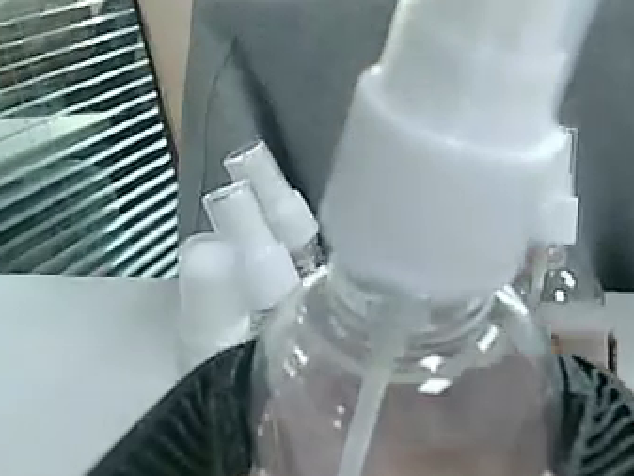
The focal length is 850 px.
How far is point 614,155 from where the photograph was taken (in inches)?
18.71

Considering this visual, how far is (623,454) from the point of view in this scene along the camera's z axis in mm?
100

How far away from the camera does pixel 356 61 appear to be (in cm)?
51.3

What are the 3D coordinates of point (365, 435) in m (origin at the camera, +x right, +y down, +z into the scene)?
(0.006, 0.026, 0.112)

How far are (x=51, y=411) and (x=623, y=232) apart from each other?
1.088 feet

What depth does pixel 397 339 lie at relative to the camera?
0.108 metres

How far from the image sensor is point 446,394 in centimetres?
11.0

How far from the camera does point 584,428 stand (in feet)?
0.349

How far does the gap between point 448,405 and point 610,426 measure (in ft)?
0.069

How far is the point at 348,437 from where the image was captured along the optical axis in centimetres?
11.4

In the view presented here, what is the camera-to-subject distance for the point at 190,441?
0.109 meters

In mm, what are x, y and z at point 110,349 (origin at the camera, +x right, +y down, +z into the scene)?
(-113, 61, 486)

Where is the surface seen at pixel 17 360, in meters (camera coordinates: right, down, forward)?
(-0.163, 0.067, 0.492)

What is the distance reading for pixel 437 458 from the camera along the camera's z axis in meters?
0.113
